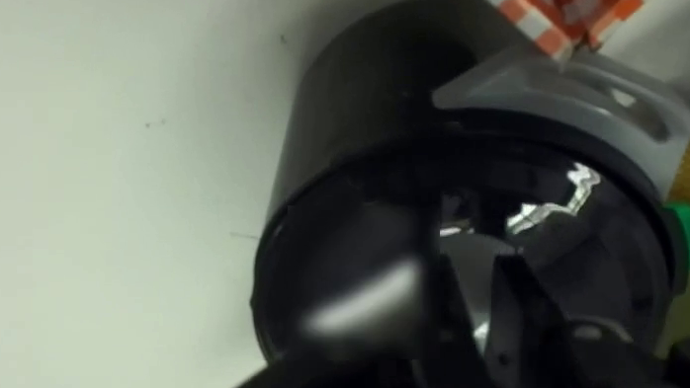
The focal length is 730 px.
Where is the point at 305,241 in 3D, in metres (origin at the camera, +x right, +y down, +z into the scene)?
(-0.010, 0.012, 0.182)

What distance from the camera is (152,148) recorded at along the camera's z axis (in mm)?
274

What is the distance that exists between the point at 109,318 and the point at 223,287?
5.6 centimetres

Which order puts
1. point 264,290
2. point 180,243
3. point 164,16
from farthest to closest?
point 180,243 > point 164,16 > point 264,290

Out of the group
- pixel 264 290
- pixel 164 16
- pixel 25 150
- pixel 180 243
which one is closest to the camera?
pixel 264 290

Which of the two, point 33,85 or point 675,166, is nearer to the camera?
point 675,166

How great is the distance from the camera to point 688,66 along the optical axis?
25.3cm

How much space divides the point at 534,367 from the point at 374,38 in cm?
11.1

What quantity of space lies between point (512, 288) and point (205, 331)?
20.9cm

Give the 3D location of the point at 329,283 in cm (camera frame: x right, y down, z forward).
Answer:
(-0.4, 2.3, 18.6)

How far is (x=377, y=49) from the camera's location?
8.04 inches

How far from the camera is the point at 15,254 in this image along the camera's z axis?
303mm

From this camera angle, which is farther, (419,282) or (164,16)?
(164,16)

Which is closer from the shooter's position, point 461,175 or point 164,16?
point 461,175

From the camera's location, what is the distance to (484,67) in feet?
0.540

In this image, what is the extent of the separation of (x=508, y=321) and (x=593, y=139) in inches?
1.84

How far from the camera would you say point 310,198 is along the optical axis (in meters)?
0.176

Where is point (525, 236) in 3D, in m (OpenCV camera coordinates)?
(0.043, 0.010, 0.173)

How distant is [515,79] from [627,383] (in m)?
0.077

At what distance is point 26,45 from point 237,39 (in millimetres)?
73

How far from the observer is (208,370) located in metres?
0.347

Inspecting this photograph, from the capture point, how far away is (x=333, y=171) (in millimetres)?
171

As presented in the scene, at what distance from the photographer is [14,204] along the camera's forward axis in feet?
0.947
